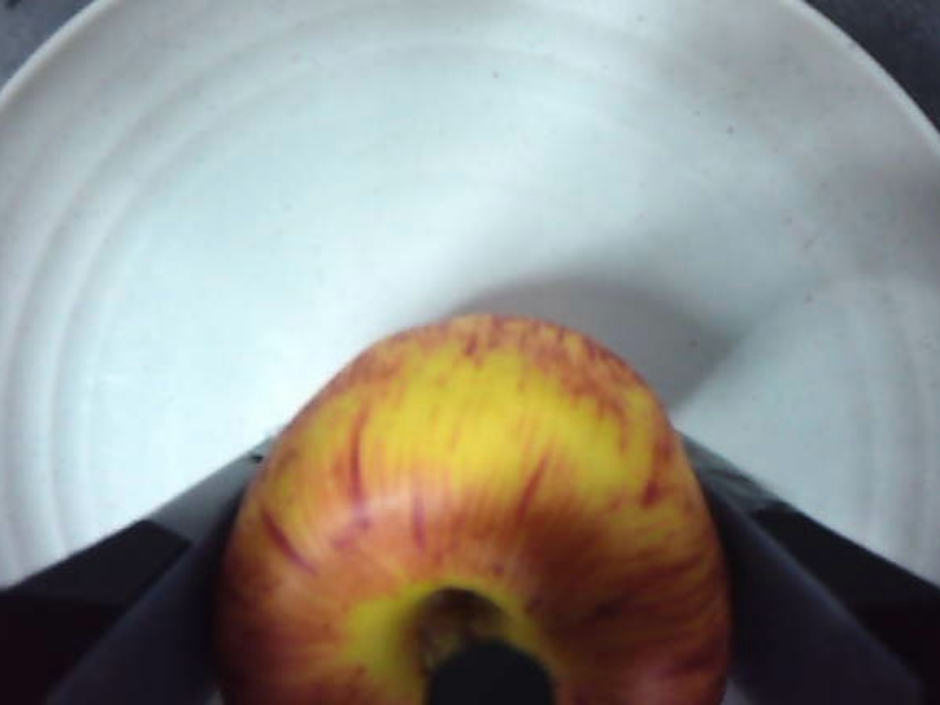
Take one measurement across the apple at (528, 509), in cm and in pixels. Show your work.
Real size ≈ 5.9 cm
Edges: (240, 509), (707, 509)
Apparent size = 707 − 240 = 467 px
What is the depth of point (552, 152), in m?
0.136
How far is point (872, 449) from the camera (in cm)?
13.1
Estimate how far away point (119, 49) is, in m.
0.126
